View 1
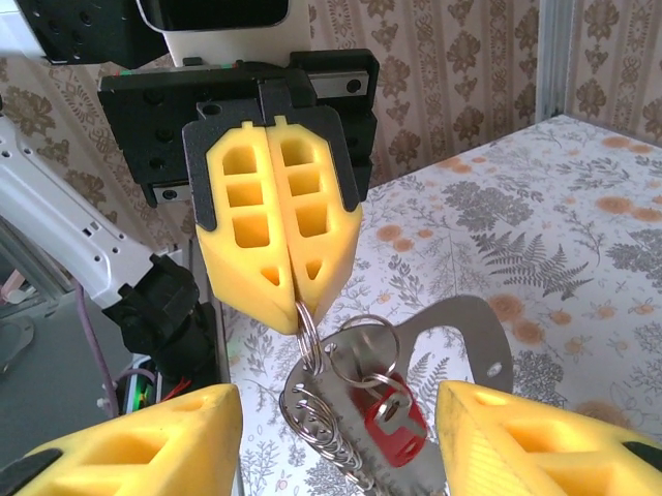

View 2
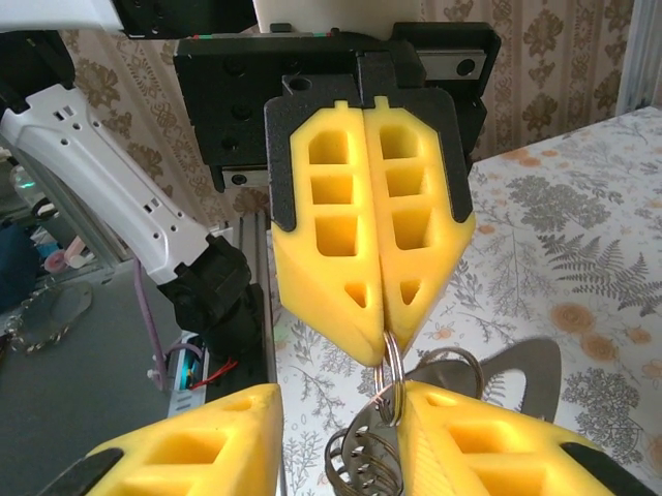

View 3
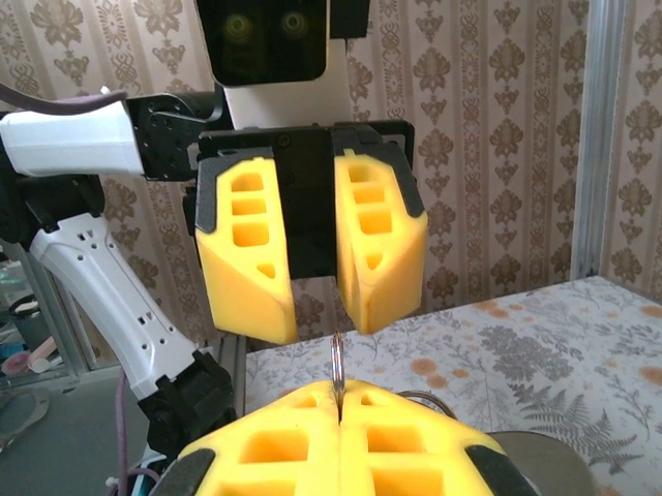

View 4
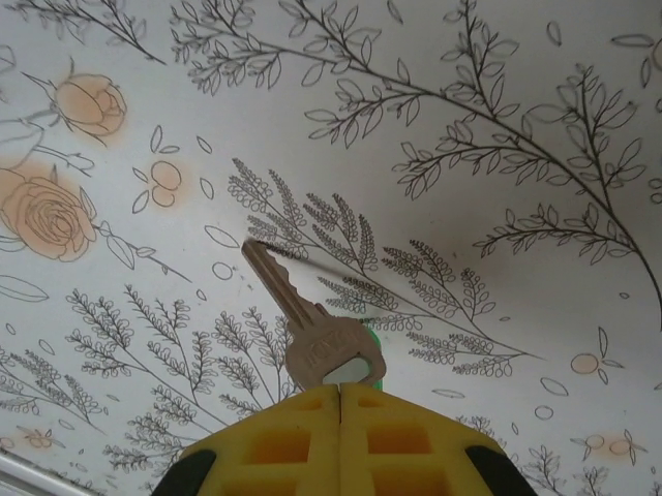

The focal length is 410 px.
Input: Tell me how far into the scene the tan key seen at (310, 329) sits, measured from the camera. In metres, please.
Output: About 0.109 m.
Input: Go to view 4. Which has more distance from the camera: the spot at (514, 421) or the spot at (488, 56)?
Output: I think the spot at (514, 421).
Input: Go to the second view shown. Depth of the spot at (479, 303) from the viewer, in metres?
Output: That's 0.463 m.
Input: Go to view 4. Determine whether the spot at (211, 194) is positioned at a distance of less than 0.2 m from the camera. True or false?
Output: true
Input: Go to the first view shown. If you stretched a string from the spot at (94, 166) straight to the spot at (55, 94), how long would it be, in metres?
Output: Around 0.116 m, point to point.
